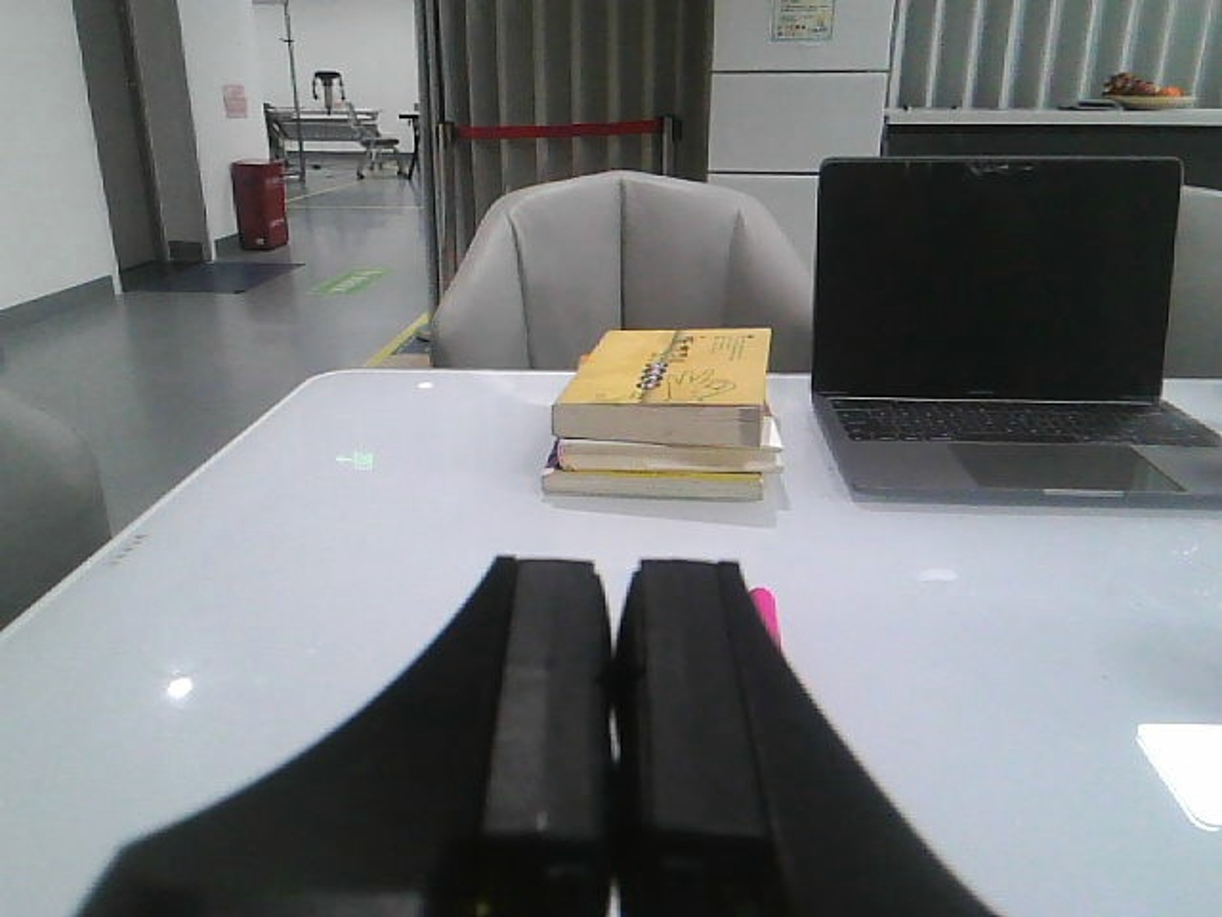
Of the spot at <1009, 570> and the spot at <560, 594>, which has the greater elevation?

spot at <560, 594>

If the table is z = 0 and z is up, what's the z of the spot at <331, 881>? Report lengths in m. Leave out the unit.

0.219

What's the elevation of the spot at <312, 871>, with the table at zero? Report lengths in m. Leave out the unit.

0.219

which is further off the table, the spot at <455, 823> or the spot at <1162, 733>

spot at <455, 823>

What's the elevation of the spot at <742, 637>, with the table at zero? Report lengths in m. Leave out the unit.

0.212

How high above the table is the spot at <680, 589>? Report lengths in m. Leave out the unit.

0.212

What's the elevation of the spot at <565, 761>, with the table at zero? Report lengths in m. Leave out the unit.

0.213

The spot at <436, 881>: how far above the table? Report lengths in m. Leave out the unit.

0.217

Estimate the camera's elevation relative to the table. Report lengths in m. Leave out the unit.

0.266

